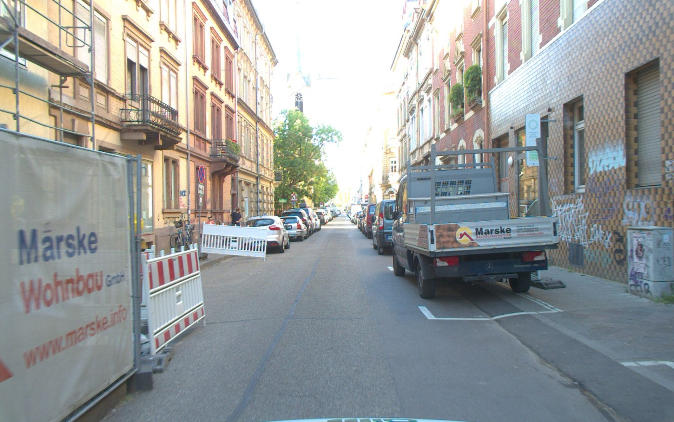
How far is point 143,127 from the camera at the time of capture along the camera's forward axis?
56.3 ft

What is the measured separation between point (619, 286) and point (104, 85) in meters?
13.7

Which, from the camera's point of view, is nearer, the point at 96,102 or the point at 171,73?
the point at 96,102

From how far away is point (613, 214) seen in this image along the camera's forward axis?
10.9m

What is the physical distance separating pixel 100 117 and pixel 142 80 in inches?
190

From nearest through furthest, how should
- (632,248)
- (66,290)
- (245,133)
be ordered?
(66,290) → (632,248) → (245,133)

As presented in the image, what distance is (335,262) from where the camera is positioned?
1663 cm

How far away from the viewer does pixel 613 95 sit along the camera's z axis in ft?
35.6

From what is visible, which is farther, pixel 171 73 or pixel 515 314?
pixel 171 73

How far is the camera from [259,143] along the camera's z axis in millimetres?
44232

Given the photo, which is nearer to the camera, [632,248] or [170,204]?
[632,248]

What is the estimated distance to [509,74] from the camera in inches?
701

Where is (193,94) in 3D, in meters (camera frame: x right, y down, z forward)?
(-6.79, -4.88, 25.82)

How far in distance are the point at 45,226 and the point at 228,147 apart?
26.0 meters

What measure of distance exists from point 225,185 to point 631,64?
25.2 meters

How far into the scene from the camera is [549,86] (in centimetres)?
1422

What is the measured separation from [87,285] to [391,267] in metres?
11.8

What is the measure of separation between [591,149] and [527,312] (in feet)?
17.2

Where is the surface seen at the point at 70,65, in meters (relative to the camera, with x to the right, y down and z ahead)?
(-5.98, -2.96, 12.46)

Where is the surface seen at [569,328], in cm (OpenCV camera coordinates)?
(278, 142, 694)

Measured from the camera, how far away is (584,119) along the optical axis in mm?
12626

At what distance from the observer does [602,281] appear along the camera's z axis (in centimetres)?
1053

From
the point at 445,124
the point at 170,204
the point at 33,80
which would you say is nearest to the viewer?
the point at 33,80
